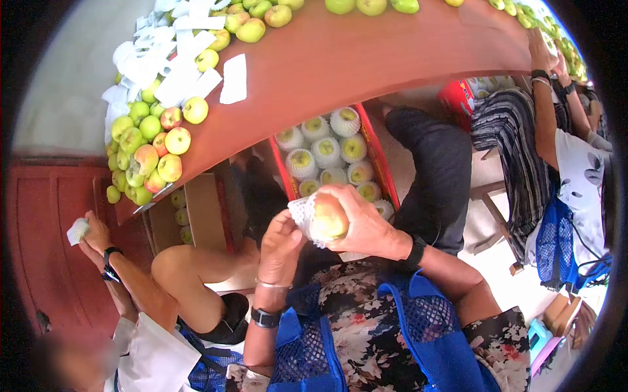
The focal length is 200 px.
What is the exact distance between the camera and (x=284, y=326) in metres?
0.262

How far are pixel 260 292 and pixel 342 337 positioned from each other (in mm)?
146

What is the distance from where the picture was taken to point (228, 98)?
0.348m

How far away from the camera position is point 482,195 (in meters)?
0.592

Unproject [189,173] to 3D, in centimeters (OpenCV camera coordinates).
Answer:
(-29.6, -7.0, 41.5)

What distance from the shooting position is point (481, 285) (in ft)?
0.725

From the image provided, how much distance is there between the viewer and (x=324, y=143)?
1.659 ft

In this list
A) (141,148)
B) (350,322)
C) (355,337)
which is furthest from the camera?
(141,148)

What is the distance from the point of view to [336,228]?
0.292 m

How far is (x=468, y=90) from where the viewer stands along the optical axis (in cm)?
40.4

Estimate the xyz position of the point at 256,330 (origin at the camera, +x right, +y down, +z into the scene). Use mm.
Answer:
(-96, 222, 288)

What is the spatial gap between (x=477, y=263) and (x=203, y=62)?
1.186 m

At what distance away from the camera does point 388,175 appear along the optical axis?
48.4cm

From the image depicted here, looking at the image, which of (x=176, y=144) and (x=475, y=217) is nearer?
(x=176, y=144)

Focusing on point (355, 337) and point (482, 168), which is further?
point (482, 168)

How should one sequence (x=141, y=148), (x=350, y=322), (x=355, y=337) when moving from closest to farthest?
(x=355, y=337) → (x=350, y=322) → (x=141, y=148)

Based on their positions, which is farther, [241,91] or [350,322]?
[241,91]

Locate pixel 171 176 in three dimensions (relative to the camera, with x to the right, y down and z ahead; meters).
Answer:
(-0.312, -0.058, 0.363)

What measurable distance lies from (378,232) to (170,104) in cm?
54.6

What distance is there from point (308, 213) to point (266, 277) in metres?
0.118

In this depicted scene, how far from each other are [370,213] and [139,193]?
1.802ft

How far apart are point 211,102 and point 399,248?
0.490 metres

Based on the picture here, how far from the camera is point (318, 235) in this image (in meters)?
0.305
